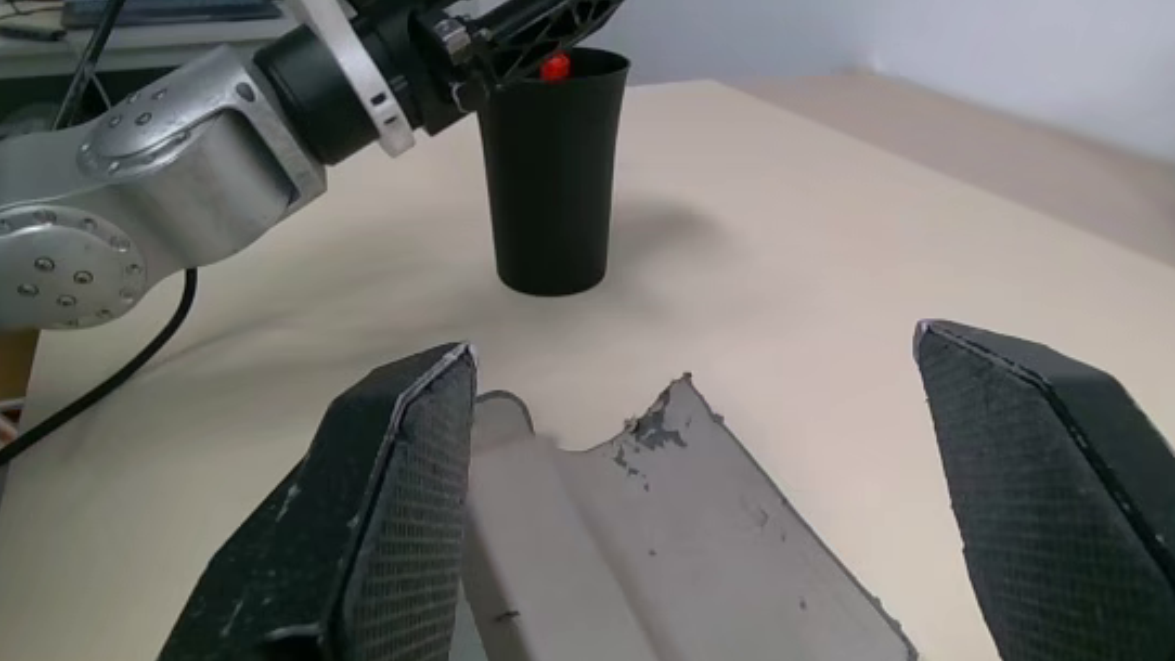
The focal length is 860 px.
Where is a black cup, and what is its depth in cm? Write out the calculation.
Position in the image: (551, 183)
Edges: (487, 163), (612, 178)
Size in pixels = sqrt((612 - 487)^2 + (178 - 163)^2) = 126 px
True size ≈ 6.2 cm
Distance = focal length * true size / size in pixels = 860 * 6.2 / 126 = 42.3 cm
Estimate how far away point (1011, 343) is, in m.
0.09
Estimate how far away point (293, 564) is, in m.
0.06
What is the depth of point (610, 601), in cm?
25.2
